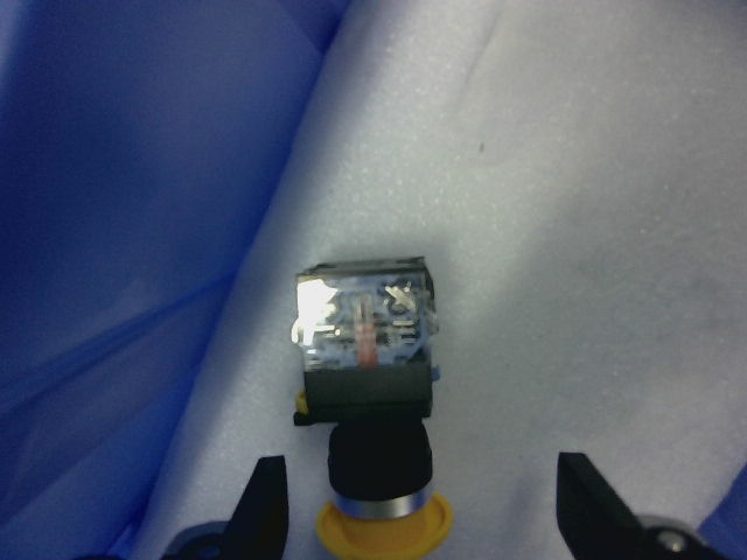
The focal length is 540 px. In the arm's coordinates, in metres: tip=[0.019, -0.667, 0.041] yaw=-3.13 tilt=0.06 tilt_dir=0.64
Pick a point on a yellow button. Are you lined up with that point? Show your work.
Yellow button: pixel (388, 534)
Spot straight below the gripper: (418, 476)
Error right in the picture ≈ -0.009 m
Error up in the picture ≈ -0.008 m
Picture right, in the arm's axes = (cos(yaw), sin(yaw)) = (cos(-3.13), sin(-3.13)) = (-1.000, -0.012)
Picture up, in the arm's axes = (-sin(yaw), cos(yaw)) = (0.012, -1.000)
Move = error right × picture right + error up × picture up = -0.009 × (-1.000, -0.012) + (-0.008) × (0.012, -1.000) = (0.009, 0.008) m
New position = tip + move = (0.019, -0.667) + (0.009, 0.008) = (0.028, -0.659) m
Length of the move = √(0.009² + 0.008²) = 0.012 m
Lined up (within 0.02 m)? 0.012 < 0.02, so yes
